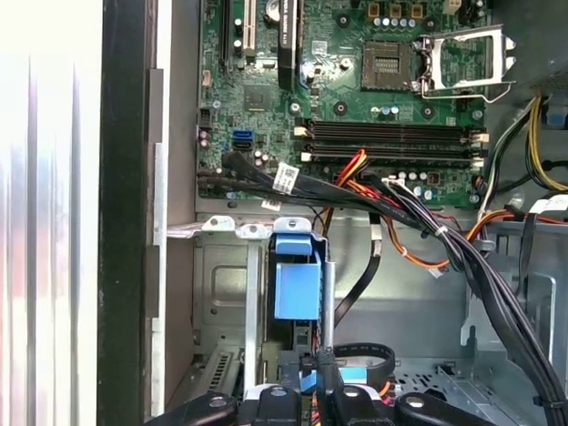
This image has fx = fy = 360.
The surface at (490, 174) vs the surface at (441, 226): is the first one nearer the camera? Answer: no
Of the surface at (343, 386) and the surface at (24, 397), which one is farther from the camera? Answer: the surface at (24, 397)
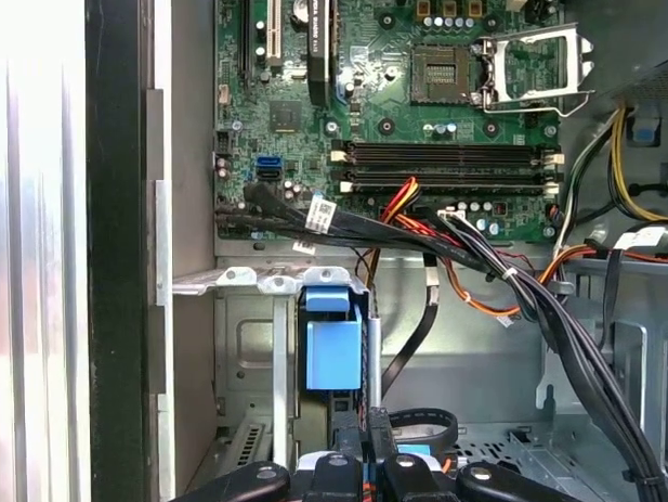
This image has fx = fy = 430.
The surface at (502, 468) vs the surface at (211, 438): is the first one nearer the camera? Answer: yes
